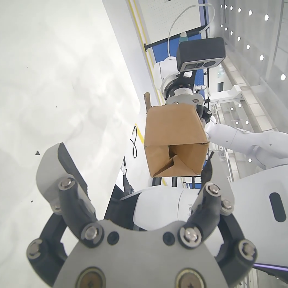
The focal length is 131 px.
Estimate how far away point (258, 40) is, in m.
3.909
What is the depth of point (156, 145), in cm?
17.0
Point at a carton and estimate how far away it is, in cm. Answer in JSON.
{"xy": [175, 128], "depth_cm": 18.3}
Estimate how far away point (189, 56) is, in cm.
18.5
